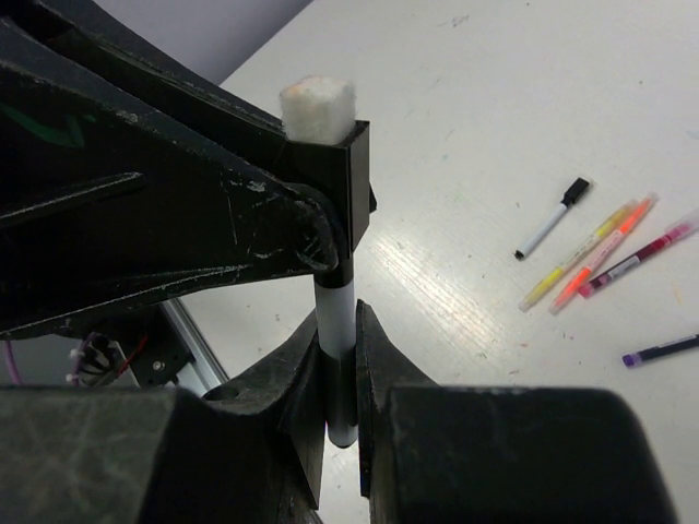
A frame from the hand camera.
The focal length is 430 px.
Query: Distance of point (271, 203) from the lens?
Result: 7.6 cm
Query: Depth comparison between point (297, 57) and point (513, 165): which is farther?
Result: point (297, 57)
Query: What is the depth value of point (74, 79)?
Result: 7.3 cm
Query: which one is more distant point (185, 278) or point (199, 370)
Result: point (199, 370)
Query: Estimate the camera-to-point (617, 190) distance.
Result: 42.6 cm
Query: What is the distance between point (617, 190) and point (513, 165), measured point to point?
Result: 10.5 cm
